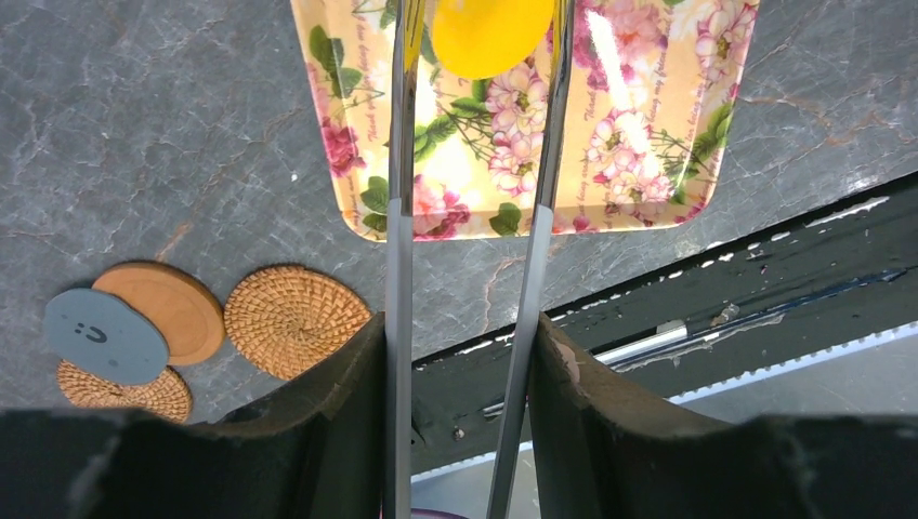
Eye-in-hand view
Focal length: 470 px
If the camera wanted to lean toward the tray seen at (x=660, y=49), which way would it lean, left or right?
(1) left (2) right
2
If we cropped this photo down to only its right half, would the woven coaster seen at (x=294, y=314) still be in it?
(1) yes (2) no
2
